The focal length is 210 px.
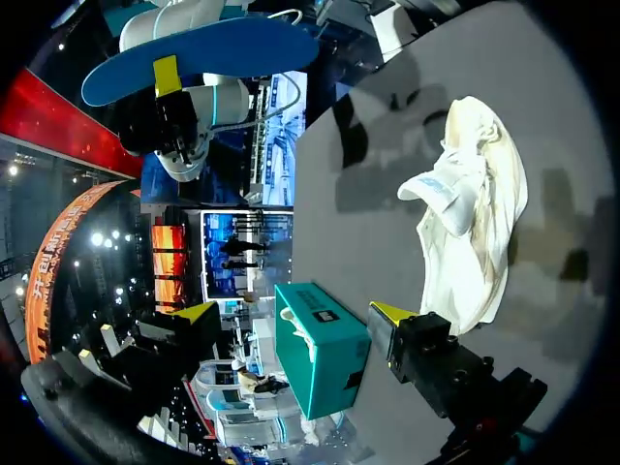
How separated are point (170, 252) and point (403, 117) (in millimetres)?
6139

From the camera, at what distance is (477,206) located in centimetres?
12.8

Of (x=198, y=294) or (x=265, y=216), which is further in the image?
(x=198, y=294)

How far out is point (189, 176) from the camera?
0.398 m

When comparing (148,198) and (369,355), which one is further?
(148,198)

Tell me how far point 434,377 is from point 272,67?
298 millimetres

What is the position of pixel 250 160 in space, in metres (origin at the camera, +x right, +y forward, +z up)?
(-0.656, 2.358, 0.882)

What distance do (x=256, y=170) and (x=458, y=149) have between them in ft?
7.902

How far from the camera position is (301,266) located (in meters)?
0.863

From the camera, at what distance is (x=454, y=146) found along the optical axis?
16.3 cm

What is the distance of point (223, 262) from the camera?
5.421 meters

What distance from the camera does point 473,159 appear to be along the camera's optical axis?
144mm

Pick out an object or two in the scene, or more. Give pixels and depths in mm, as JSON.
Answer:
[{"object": "sneaker", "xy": [475, 223], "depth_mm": 129}]

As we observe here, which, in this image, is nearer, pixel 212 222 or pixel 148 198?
pixel 148 198

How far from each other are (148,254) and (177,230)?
46.89 inches

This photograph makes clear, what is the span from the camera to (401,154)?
0.333 m

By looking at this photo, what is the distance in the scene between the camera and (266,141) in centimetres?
231.3

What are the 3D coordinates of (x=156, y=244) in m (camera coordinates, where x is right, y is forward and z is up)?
(-4.177, 4.725, -0.354)
